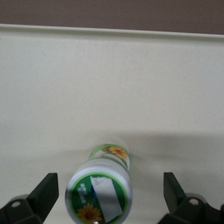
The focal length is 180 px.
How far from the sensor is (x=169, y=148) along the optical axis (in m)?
0.218

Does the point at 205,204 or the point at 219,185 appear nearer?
the point at 205,204

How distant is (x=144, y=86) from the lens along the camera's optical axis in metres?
0.217

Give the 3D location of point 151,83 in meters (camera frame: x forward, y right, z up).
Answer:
(0.216, 0.048, 0.034)

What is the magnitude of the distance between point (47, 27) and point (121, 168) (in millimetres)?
186

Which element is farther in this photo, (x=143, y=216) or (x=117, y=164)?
(x=143, y=216)

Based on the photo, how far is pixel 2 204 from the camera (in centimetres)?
24.1

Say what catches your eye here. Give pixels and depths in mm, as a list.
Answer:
- tray (195, 92): 211 mm
- green gum (101, 193): 129 mm

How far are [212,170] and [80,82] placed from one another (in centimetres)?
19.6

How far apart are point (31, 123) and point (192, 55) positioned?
215 mm

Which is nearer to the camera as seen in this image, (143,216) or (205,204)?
(205,204)

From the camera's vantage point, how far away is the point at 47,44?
22.5 cm

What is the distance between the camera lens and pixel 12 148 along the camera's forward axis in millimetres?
236

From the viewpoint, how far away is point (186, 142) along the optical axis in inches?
8.47

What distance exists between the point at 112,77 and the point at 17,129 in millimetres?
137

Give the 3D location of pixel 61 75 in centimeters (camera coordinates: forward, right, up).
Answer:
(22.6, -6.2, 4.5)

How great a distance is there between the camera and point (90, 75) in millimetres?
222

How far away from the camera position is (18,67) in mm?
230
